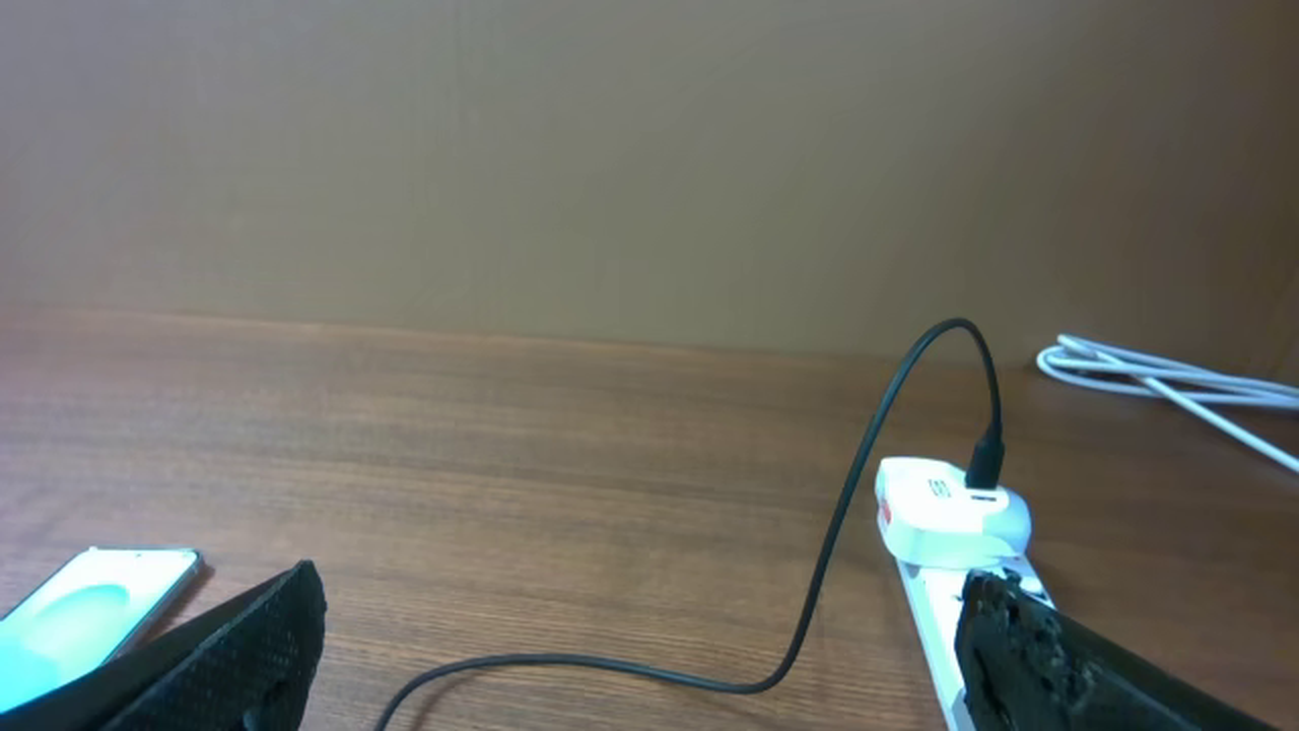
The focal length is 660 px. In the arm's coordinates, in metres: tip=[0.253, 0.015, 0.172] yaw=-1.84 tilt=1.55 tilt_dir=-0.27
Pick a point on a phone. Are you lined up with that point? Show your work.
Phone: at (96, 606)
Where the gripper would land if lowered straight down: below the picture
Offset right in the picture ≈ -0.262 m
Offset up in the picture ≈ 0.165 m
Picture right, in the arm's axes = (cos(yaw), sin(yaw)) = (cos(-1.84), sin(-1.84)) = (-0.266, -0.964)
Picture up, in the arm's axes = (-sin(yaw), cos(yaw)) = (0.964, -0.266)
Move = offset right · picture right + offset up · picture up = -0.262 · (-0.266, -0.964) + 0.165 · (0.964, -0.266) = (0.229, 0.209) m
Goal = tip + move = (0.253, 0.015) + (0.229, 0.209) = (0.482, 0.224) m
Length of the move = √(0.229² + 0.209²) = 0.310 m
Lined up (within 0.02 m)? 0.310 ≥ 0.02, so no
